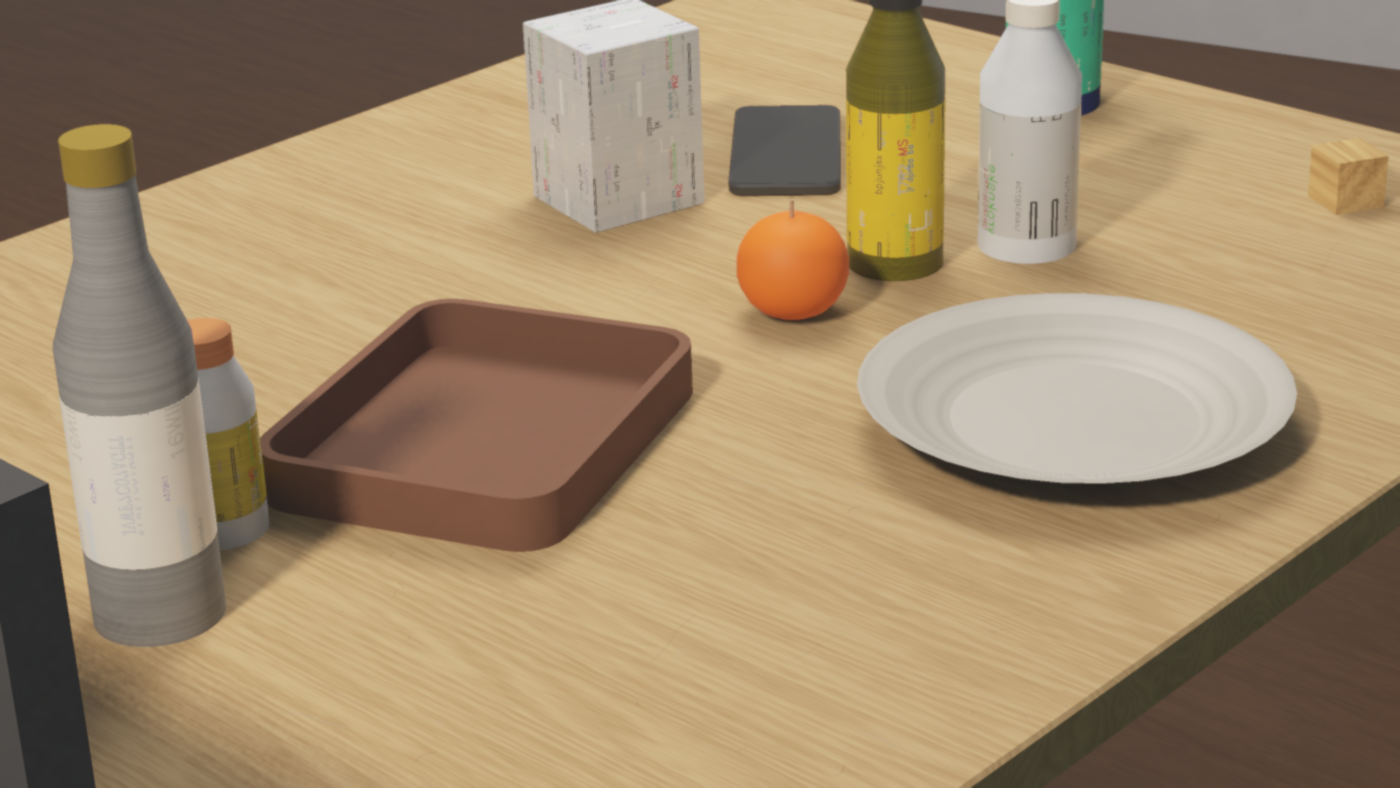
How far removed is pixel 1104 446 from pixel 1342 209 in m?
0.354

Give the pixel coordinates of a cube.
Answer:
(1348, 176)

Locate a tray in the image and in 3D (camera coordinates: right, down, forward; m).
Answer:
(479, 424), at (-0.114, 0.016, 1.385)

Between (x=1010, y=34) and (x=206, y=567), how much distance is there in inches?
22.85

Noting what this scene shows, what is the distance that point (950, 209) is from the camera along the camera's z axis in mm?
1636

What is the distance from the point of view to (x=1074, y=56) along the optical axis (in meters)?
1.754

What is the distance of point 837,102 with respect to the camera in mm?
1813

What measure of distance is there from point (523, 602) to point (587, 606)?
0.030 meters

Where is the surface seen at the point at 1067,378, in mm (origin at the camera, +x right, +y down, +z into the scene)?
(193, -8, 1410)

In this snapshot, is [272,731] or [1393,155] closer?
[272,731]

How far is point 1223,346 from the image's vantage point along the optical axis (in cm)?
140.6

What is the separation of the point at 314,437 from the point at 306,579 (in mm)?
129

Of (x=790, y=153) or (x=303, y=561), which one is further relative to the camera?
(x=790, y=153)

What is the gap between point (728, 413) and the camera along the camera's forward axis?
1394mm

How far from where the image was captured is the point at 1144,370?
1.414 meters

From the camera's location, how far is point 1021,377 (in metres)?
1.413

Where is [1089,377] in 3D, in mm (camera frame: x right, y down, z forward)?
(204, -9, 1411)

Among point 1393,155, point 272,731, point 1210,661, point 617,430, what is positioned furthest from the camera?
point 1393,155

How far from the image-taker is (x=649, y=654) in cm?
118.3
